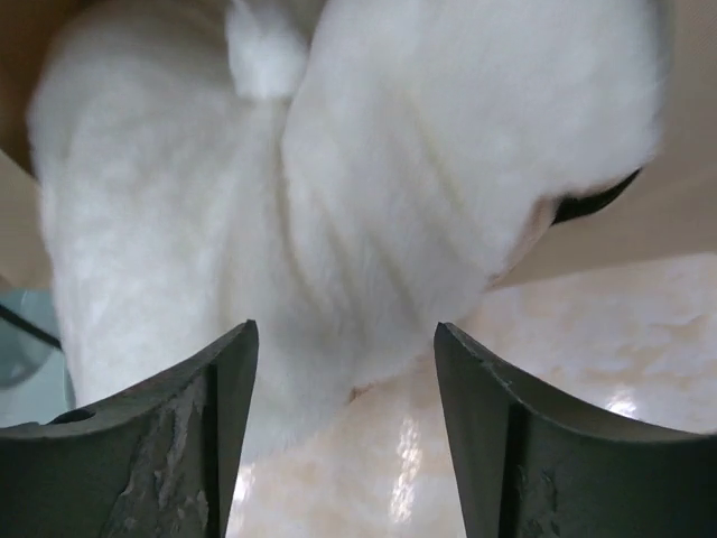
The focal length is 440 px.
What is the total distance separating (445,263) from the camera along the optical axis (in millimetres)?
171

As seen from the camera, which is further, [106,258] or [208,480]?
[106,258]

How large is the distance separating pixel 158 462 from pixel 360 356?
11.6 centimetres

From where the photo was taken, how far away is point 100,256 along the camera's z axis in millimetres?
190

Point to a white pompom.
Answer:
[266, 50]

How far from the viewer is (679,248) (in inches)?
9.41

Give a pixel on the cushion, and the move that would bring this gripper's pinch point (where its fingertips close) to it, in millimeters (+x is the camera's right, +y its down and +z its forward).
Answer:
(335, 179), offset (-5, -57, 24)

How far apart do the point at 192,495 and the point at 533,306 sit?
0.735 ft

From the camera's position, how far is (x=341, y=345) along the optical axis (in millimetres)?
181

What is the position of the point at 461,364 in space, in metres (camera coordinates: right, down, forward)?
(0.027, 0.025, 0.117)

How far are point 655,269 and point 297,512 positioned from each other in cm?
26.3

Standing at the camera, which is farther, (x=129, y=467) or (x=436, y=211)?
(x=436, y=211)

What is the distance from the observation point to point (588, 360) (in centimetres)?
24.7

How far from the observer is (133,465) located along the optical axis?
6.4 centimetres

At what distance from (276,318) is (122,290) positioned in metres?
0.069

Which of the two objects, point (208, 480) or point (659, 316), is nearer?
point (208, 480)

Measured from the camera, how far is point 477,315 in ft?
0.890

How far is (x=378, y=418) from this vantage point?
0.913 feet

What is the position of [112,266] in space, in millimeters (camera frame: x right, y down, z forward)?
(-106, -3, 188)
